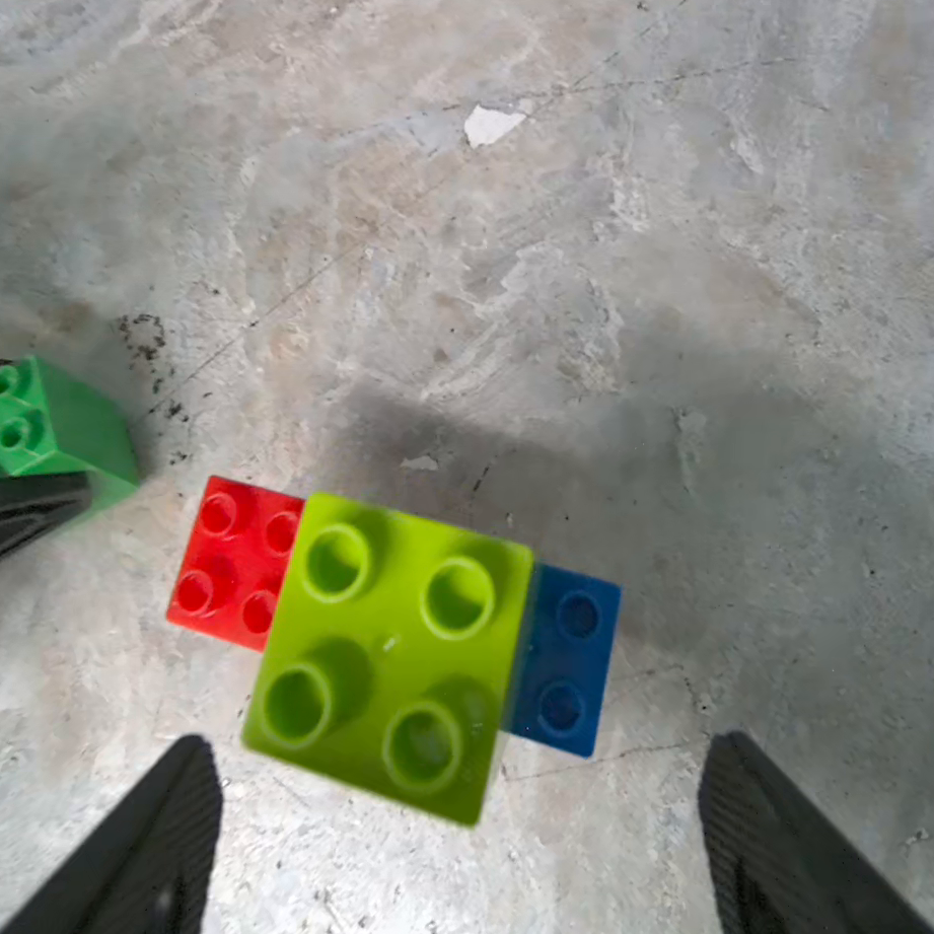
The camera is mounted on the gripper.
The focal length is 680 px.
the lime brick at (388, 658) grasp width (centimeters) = 3.1
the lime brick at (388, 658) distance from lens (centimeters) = 8.6
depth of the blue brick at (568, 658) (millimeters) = 139
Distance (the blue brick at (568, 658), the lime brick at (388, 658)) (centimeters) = 6.5
